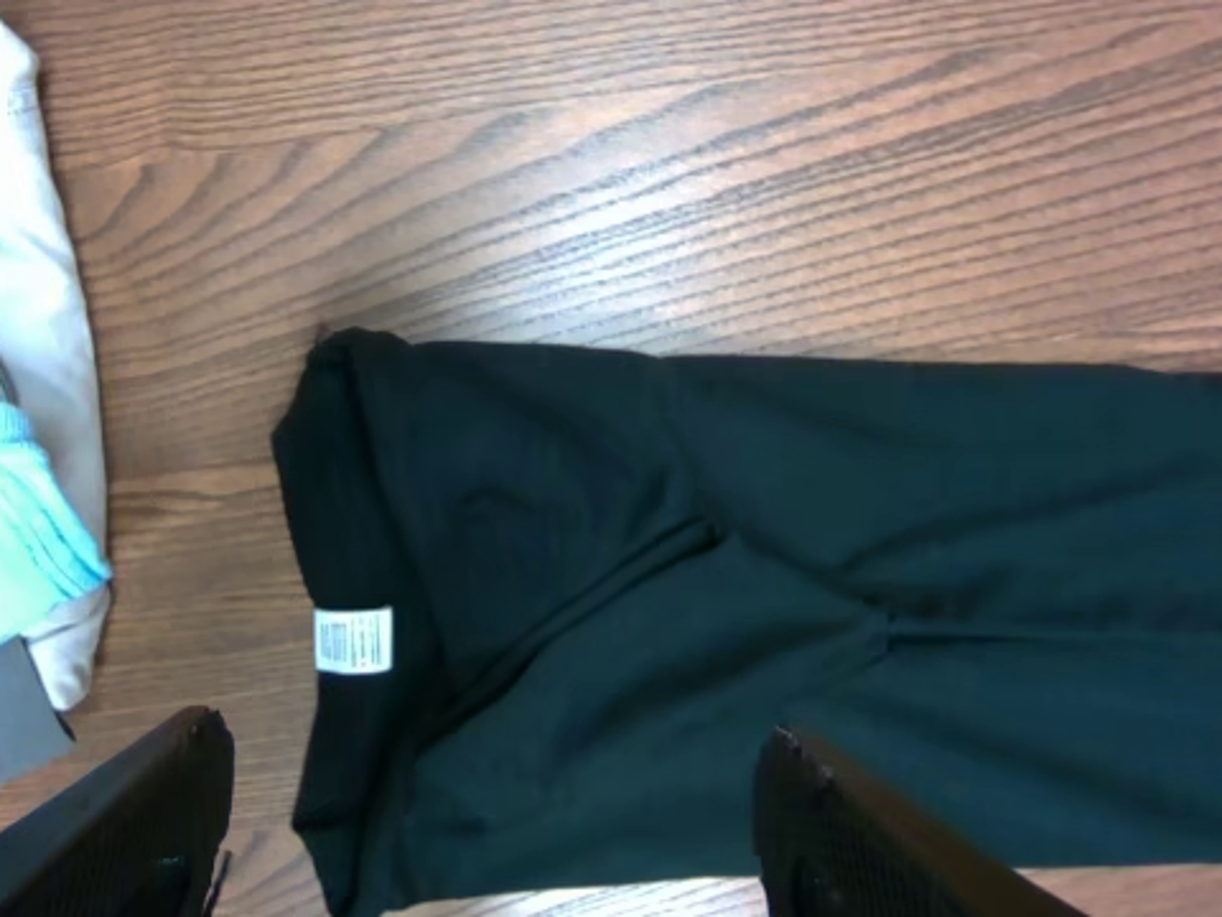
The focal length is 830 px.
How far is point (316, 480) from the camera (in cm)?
33.4
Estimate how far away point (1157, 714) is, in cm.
36.5
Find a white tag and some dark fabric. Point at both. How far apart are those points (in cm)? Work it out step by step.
White tag: pixel (352, 632), depth ~ 34.2 cm
Dark fabric: pixel (958, 564), depth ~ 35.3 cm
Difference across the image ~ 25.9 cm
Depth difference = 35.3 - 34.2 = 1.1 cm
Distance = sqrt(difference across the image**2 + depth difference**2) = sqrt(25.9**2 + 1.1**2) = 25.9 cm
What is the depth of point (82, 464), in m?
0.316
